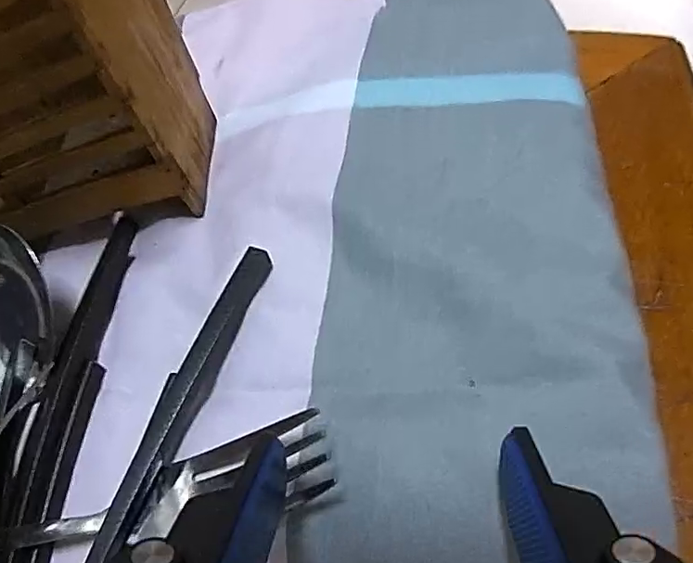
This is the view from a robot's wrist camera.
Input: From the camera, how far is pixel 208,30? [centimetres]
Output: 29.1 cm.
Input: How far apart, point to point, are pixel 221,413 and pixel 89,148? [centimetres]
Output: 9.9 cm.
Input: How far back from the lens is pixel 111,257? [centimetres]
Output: 20.3 cm.
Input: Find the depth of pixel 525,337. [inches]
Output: 5.7 in.
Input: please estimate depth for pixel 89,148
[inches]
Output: 7.0 in.
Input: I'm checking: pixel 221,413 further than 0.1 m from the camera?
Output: Yes.
